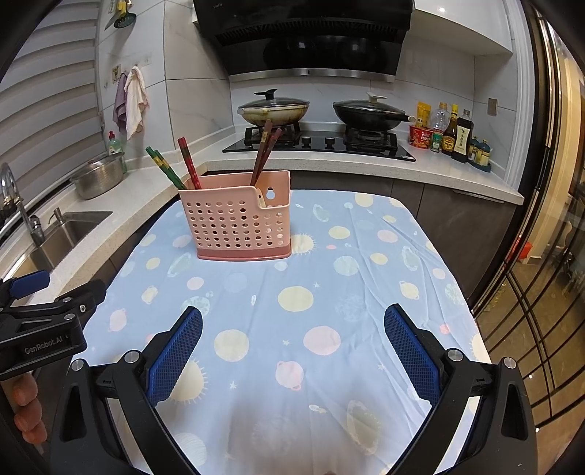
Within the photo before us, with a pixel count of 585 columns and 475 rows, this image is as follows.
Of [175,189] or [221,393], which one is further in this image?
[175,189]

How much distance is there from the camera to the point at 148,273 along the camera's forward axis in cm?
37.4

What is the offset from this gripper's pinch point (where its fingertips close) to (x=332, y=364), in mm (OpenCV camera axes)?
(47, 112, 123)

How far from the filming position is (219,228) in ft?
1.22

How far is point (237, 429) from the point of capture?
185 mm

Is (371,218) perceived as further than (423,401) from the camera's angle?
Yes

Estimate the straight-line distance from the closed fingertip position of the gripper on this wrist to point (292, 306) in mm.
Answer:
207

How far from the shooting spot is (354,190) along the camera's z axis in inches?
29.30

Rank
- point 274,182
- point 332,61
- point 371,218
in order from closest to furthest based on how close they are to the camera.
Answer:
point 274,182 → point 371,218 → point 332,61

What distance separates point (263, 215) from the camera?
35.9 cm

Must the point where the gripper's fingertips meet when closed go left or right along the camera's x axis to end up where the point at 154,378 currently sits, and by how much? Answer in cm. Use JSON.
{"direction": "left", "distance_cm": 5.2}

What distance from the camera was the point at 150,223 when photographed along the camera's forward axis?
0.53m

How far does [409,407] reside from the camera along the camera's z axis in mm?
193

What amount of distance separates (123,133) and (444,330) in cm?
123.1

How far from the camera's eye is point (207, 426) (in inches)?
7.18

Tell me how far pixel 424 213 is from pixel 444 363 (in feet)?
2.69

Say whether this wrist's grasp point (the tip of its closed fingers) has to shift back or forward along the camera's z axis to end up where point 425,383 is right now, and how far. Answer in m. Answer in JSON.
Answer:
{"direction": "back", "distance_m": 0.065}

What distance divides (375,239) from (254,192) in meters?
0.27

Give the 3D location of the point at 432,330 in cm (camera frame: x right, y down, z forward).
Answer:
(20.8, 12.7, 27.6)

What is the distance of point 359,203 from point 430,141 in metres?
0.75

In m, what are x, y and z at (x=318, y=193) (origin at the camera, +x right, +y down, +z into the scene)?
(0.063, -0.134, 0.574)

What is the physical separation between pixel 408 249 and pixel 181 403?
47.4 cm

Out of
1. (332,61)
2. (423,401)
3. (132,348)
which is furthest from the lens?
(332,61)

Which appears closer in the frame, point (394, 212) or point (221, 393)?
point (221, 393)

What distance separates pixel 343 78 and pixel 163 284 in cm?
122.4

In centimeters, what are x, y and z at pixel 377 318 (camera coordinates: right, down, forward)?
(12.2, 10.6, 30.4)

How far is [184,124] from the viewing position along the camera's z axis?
0.76 metres
